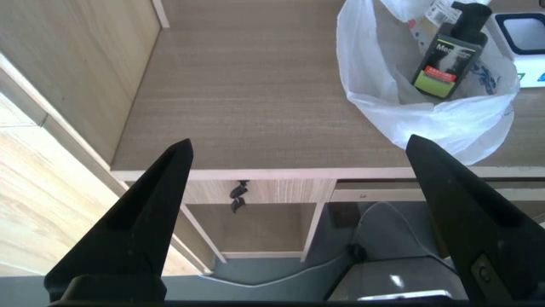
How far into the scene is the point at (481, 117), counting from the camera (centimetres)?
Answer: 31.9
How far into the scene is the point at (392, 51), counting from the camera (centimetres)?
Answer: 48.1
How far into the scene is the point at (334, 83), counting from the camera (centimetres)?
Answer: 45.4
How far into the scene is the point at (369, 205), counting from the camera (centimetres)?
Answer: 107.6
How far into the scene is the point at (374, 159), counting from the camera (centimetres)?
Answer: 37.5
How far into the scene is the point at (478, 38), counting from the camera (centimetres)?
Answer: 35.7
